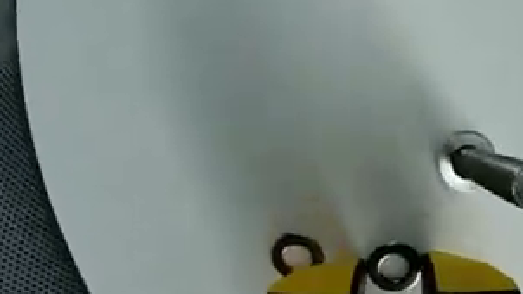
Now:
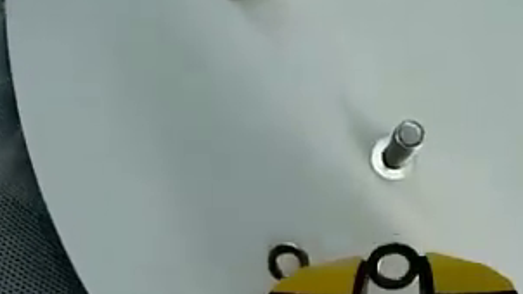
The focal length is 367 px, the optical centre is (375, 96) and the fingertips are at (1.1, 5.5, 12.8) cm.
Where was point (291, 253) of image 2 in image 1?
[300, 244]
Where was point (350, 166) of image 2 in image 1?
[401, 156]
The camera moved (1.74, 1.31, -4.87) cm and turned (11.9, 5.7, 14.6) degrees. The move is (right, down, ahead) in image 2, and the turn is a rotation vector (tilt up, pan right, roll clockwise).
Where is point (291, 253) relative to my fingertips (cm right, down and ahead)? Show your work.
Match in image 1: (300, 244)
Lens distortion: large, but it mostly cancels out here
Corrected for the turn = (300, 244) rotated by (-11.9, -5.7, -14.6) degrees = (306, 368)
Disparity in y = 368 − 253 = 115 px
Pixels from centre = 368 − 96 = 272 px
Depth = (focal length × move down − pixels from centre × move ahead) / disparity = (367 × 1.31 − 272 × (-4.87)) / 115 = (480.77 − (-1324.64)) / 115 = 1805.41 / 115 = 15.7 cm
Right of the camera ≈ -3.9 cm
Down from the camera ≈ 7.3 cm
Offset = (right, down, depth) − fingertips = (-3.9, 7.3, 15.7) − (1.1, 5.5, 12.8) = (-5.0, 1.8, 2.9) cm
Would the fingertips close on that exact spot? no
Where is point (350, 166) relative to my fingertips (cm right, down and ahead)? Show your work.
Match in image 1: (401, 156)
Lens distortion: small
Corrected for the turn = (401, 156) rotated by (-11.9, -5.7, -14.6) degrees = (390, 233)
Disparity in y = 233 − 166 = 67 px
Pixels from centre = 233 − 96 = 137 px
Depth = (focal length × move down − pixels from centre × move ahead) / disparity = (367 × 1.31 − 137 × (-4.87)) / 67 = (480.77 − (-667.19)) / 67 = 1147.96 / 67 = 17.1 cm
Right of the camera = (x − centre x) × depth / focal length = (350 − 375) × 17.1 / 367 = -1.2 cm
Down from the camera = (y − centre y) × depth / focal length = (166 − 96) × 17.1 / 367 = 3.3 cm
Offset = (right, down, depth) − fingertips = (-1.2, 3.3, 17.1) − (1.1, 5.5, 12.8) = (-2.3, -2.2, 4.3) cm
Would the fingertips close on that exact spot? no
